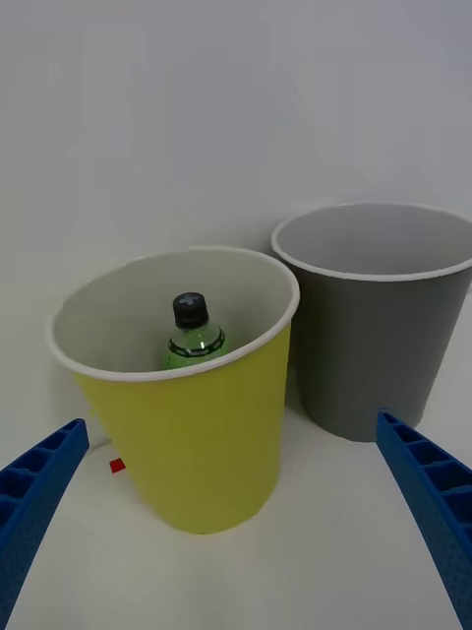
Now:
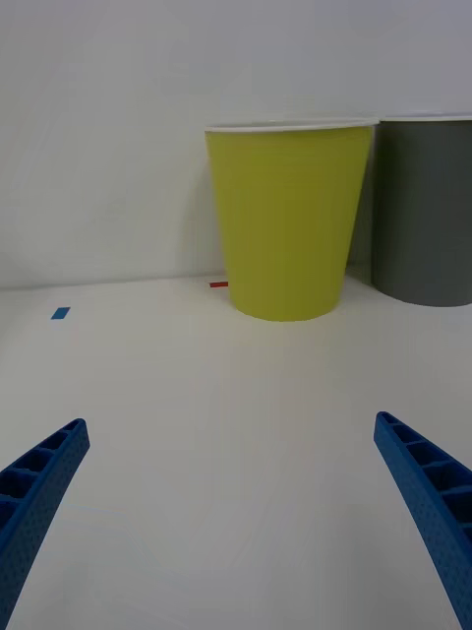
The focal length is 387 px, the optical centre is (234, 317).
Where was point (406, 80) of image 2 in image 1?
[299, 178]
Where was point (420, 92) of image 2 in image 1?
[316, 188]
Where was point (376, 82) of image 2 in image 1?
[266, 186]
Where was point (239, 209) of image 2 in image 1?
[138, 445]
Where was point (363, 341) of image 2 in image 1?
[332, 546]
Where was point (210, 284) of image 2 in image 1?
[111, 466]
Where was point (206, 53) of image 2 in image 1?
[26, 194]
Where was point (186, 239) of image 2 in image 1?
[63, 417]
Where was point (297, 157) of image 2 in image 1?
[212, 392]
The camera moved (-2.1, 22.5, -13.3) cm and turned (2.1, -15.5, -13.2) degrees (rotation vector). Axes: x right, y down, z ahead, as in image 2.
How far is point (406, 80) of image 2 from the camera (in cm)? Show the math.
Match in image 1: (299, 178)
Lens distortion: small
Corrected for the turn = (299, 178) rotated by (-2.1, 15.5, 13.2) degrees = (445, 214)
Disparity in y = 214 - 80 = 134 px
Pixels from centre = 214 - 317 = -103 px
Depth = (focal length · move down - pixels from centre · move ahead) / disparity = (387 · 22.5 - (-103) · (-13.3)) / 134 = (8707.5 - 1369.9) / 134 = 7337.6 / 134 = 54.8 cm
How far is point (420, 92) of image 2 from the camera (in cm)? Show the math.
Match in image 1: (316, 188)
Lens distortion: small
Corrected for the turn = (316, 188) rotated by (-2.1, 15.5, 13.2) degrees = (463, 227)
Disparity in y = 227 - 92 = 135 px
Pixels from centre = 227 - 317 = -90 px
Depth = (focal length · move down - pixels from centre · move ahead) / disparity = (387 · 22.5 - (-90) · (-13.3)) / 135 = (8707.5 - 1197) / 135 = 7510.5 / 135 = 55.6 cm
